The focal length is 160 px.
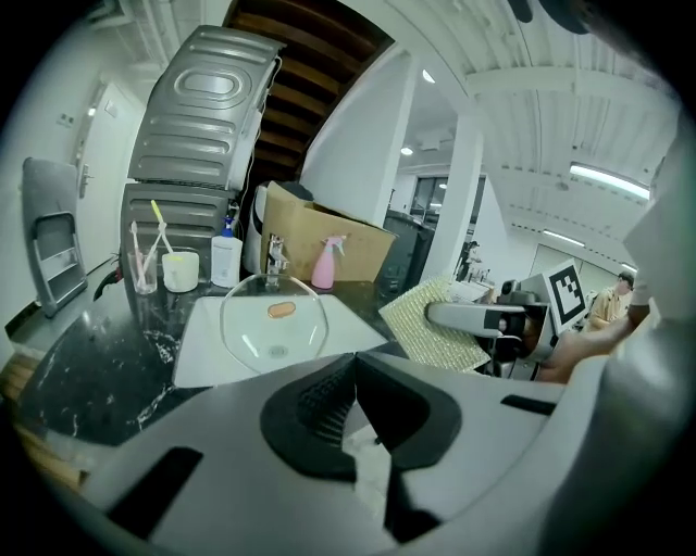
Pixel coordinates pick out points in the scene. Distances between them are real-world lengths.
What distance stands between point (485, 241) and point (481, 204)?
4.182 feet

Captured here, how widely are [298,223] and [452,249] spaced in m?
1.408

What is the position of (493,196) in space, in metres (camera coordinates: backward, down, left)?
(-3.962, -2.507, -4.550)

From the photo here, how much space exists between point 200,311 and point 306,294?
0.326 metres

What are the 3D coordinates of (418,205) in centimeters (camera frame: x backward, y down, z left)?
(-530.3, -242.0, -237.9)

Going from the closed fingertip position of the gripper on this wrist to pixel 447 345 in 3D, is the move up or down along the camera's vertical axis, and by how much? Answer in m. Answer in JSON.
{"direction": "down", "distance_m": 0.029}

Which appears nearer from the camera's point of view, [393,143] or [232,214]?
[232,214]

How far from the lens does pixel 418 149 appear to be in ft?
14.287

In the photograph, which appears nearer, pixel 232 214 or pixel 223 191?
pixel 223 191

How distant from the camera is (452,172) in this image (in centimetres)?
133.9

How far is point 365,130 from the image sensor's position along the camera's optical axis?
1.094m

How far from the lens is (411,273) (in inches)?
65.46

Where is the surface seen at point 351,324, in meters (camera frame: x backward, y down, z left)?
(-0.462, 0.145, -0.004)

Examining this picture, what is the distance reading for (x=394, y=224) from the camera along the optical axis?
128.3cm

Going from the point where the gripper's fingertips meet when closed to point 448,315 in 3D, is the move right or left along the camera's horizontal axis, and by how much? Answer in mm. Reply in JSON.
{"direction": "right", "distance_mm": 93}

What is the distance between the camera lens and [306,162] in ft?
7.114

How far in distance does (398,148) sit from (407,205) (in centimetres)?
511.2

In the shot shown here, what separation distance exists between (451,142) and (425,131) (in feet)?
2.877

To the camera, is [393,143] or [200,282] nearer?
[200,282]

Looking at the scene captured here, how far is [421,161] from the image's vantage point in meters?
4.539

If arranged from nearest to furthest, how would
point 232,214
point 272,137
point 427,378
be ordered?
point 427,378, point 232,214, point 272,137

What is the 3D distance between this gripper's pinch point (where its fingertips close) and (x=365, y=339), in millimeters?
313

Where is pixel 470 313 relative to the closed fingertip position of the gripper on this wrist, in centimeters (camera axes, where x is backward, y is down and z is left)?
(-3.1, -1.4, -11.2)

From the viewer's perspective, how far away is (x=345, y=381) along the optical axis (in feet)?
0.293

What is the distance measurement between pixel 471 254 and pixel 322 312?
529.6cm

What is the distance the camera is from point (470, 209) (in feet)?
4.309

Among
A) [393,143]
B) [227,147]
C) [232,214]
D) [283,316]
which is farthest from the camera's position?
[393,143]
